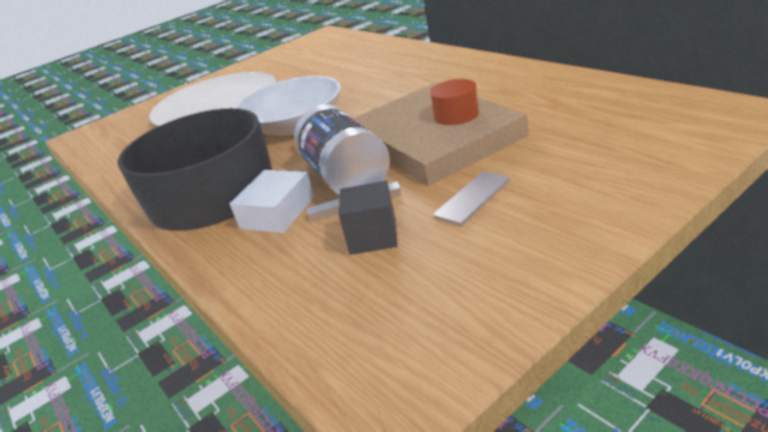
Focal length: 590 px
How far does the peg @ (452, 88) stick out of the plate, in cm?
approx. 3 cm
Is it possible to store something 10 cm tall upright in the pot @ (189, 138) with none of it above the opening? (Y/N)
N
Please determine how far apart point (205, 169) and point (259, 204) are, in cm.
approx. 7 cm
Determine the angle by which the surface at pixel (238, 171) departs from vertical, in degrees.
approx. 2°
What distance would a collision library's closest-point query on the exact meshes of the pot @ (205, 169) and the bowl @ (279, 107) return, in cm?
approx. 3 cm
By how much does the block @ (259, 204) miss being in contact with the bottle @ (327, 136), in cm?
approx. 1 cm
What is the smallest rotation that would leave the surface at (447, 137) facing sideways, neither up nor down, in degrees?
approx. 90°
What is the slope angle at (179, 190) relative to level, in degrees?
approx. 88°
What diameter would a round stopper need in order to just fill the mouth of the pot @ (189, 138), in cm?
approx. 15 cm
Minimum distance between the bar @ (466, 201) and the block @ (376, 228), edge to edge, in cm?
approx. 4 cm
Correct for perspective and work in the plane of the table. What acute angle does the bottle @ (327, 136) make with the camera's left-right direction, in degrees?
approx. 64°
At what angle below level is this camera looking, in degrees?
approx. 33°
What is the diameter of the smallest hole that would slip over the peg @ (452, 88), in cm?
approx. 5 cm
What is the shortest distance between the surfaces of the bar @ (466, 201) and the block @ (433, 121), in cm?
approx. 3 cm
